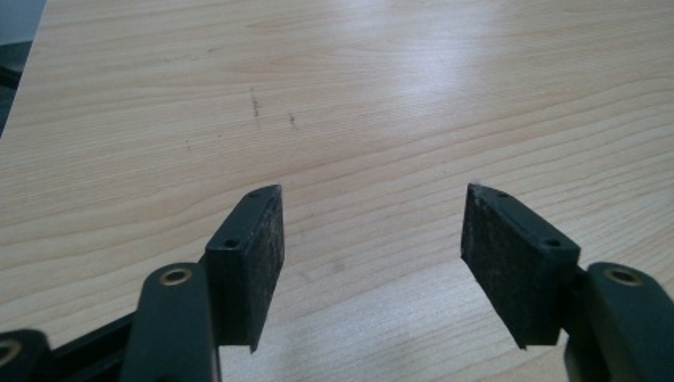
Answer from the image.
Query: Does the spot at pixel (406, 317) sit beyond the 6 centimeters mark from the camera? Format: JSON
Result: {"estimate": true}
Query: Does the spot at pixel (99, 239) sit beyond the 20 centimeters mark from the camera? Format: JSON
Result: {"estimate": false}
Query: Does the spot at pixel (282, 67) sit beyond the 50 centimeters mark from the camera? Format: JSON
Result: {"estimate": false}
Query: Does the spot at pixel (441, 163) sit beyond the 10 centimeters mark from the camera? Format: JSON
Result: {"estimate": true}
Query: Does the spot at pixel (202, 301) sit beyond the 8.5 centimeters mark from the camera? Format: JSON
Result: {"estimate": false}
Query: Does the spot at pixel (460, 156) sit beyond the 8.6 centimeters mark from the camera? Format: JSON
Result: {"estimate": true}
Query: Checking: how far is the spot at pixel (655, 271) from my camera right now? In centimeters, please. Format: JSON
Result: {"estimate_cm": 15.8}
